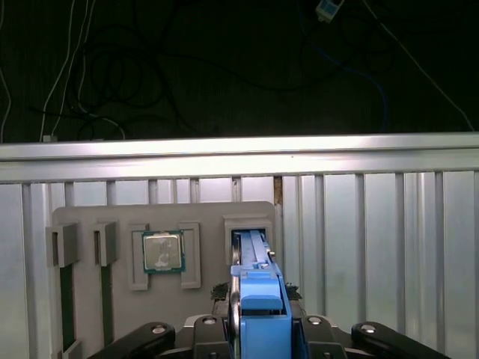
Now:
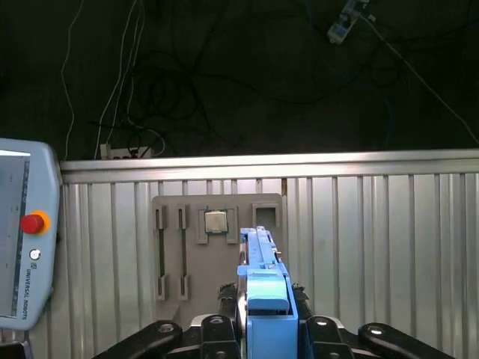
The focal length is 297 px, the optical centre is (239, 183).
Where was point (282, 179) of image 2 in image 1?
[275, 177]
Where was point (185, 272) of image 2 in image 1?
[110, 337]
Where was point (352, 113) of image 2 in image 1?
[343, 102]
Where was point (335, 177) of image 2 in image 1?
[361, 174]
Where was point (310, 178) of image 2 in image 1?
[321, 176]
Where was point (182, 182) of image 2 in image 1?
[107, 182]
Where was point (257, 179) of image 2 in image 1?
[233, 178]
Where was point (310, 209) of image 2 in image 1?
[320, 228]
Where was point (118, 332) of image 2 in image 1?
out of view
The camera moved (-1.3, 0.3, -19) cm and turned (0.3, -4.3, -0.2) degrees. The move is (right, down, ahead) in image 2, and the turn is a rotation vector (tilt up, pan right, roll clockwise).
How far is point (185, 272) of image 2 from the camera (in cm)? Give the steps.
Match in image 1: (110, 337)
Lens distortion: small
With the camera's turn undone = (110, 337) rotated by (-0.3, 4.3, 0.2) degrees = (135, 334)
Parallax in y = 334 - 272 = 62 px
Pixels from centre = 334 - 183 = 151 px
Depth = (focal length * move down - pixels from centre * move ahead) / parallax = (297 * 0.3 - 151 * (-19)) / 62 = (89.1 - (-2869)) / 62 = 2958.1 / 62 = 47.7 cm
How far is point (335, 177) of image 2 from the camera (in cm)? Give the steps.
Match in image 1: (361, 174)
Lens distortion: small
With the camera's turn undone = (361, 174) rotated by (-0.3, 4.3, 0.2) degrees = (388, 176)
Parallax in x = 388 - 335 = 53 px
Pixels from centre = 388 - 239 = 149 px
Depth = (focal length * move right - pixels from centre * move ahead) / parallax = (297 * (-1.3) - 149 * (-19)) / 53 = (-386.1 - (-2831)) / 53 = 2444.9 / 53 = 46.1 cm
